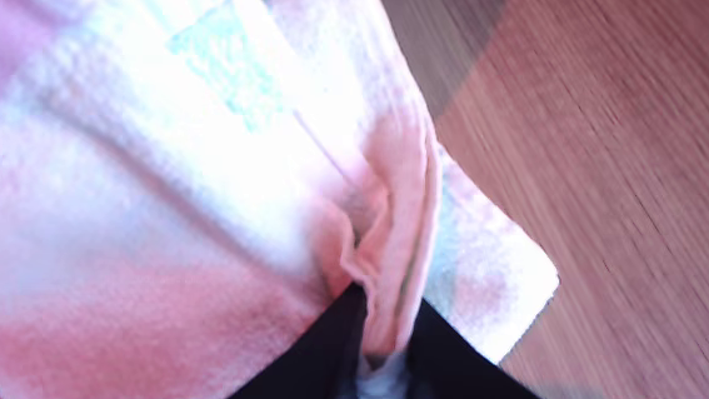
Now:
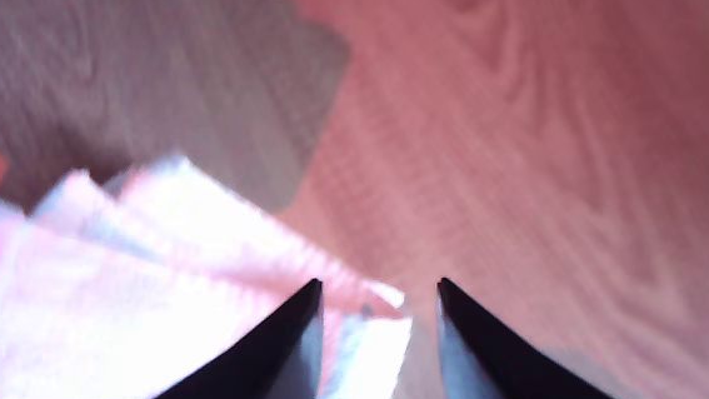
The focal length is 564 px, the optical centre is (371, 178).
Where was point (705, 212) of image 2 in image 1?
out of view
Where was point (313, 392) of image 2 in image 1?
on the gripper
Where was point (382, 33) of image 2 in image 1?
out of view
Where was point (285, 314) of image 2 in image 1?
on the gripper
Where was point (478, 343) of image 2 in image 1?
on the gripper
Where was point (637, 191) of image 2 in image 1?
out of view
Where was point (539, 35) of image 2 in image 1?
out of view
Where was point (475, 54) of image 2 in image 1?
out of view
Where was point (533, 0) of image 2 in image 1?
out of view
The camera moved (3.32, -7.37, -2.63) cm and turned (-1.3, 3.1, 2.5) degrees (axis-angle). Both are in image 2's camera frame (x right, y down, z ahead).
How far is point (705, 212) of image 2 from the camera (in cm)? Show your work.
Match in image 1: out of view, so can't triangulate
Depth ≈ 23.8 cm
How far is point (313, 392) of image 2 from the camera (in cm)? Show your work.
Match in image 1: it moves with the camera, so can't triangulate
Depth ≈ 11.7 cm
